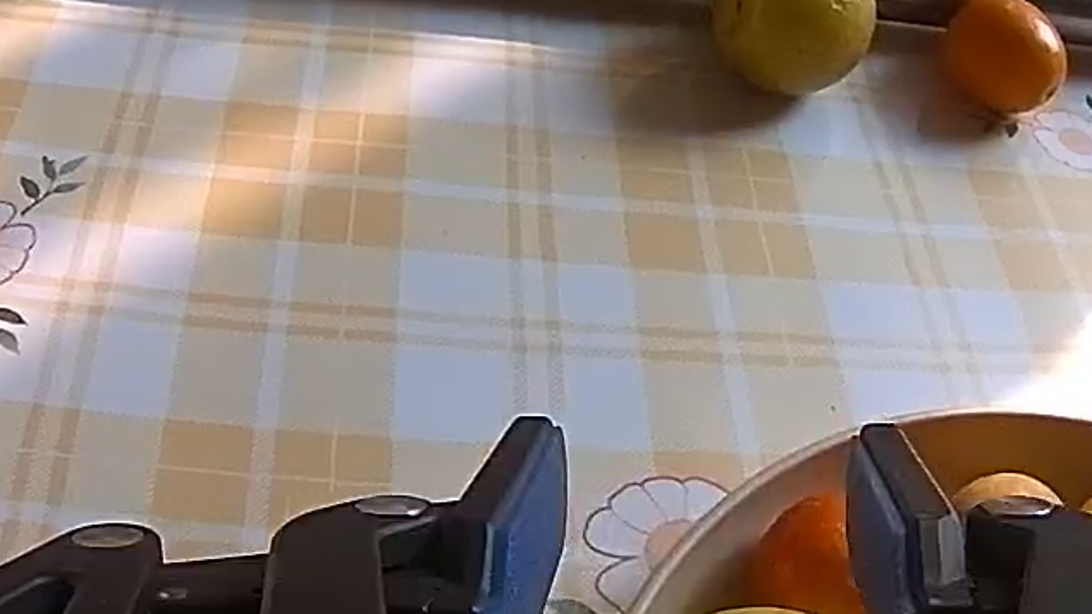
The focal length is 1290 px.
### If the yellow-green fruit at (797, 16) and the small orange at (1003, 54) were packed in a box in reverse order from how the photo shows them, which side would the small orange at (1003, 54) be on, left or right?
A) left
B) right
A

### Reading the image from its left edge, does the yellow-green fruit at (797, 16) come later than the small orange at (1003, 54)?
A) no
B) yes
A

